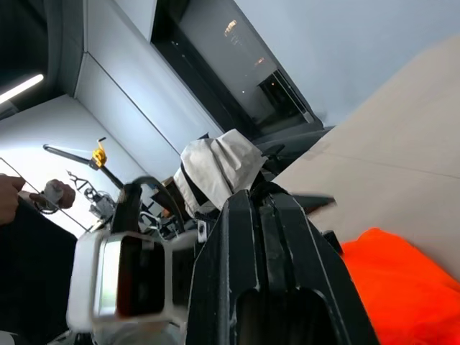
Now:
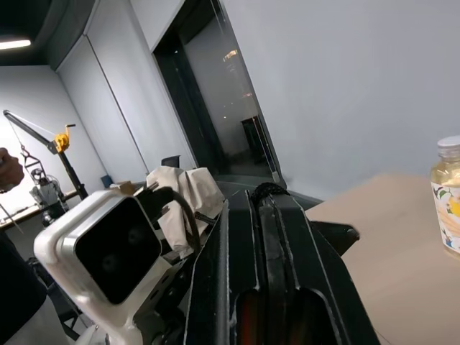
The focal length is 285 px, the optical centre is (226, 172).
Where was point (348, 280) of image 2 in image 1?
on the gripper
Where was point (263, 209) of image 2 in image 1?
on the gripper
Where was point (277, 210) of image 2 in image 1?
on the gripper
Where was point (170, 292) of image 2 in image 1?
moved
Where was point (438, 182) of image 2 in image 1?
out of view
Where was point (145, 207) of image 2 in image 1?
moved
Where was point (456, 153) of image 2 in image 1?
out of view
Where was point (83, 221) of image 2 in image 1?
moved
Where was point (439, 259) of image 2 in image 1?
out of view
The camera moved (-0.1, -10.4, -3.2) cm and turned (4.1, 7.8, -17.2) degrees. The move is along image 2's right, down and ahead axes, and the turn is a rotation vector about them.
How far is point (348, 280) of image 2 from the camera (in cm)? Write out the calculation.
Match in image 1: it moves with the camera, so can't triangulate
Depth by eye ≈ 6.1 cm
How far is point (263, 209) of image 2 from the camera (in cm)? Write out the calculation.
Match in image 1: it moves with the camera, so can't triangulate
Depth by eye ≈ 7.8 cm
